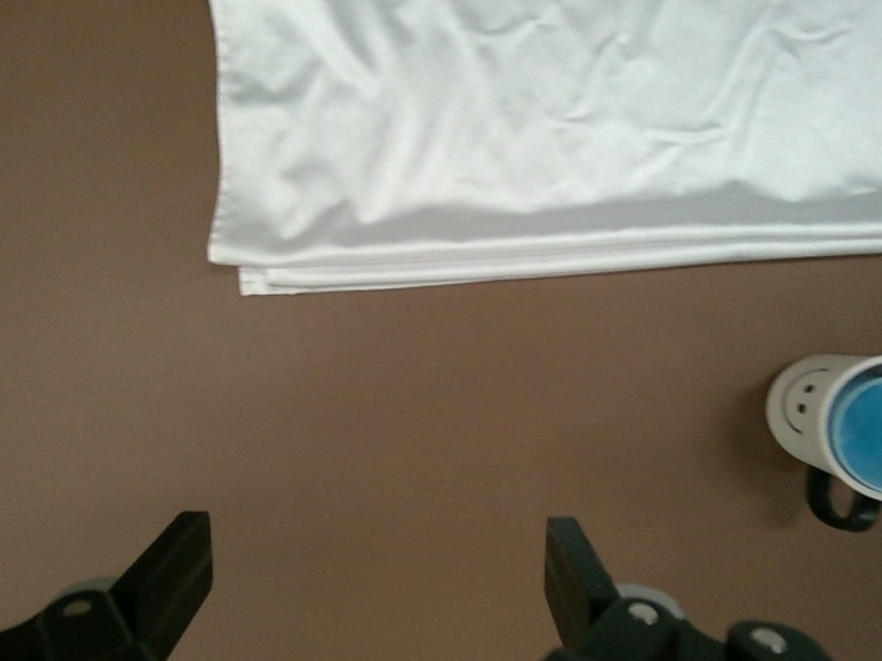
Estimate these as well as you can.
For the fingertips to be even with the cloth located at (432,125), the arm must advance 34cm.
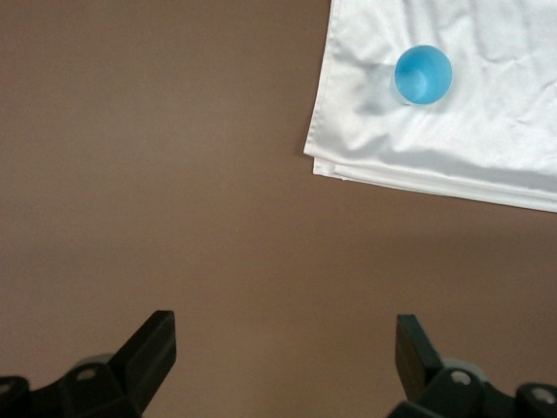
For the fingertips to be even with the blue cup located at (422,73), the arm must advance 37cm.
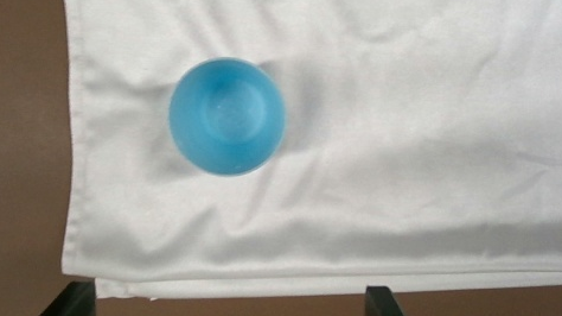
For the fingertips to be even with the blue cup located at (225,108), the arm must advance 19cm.
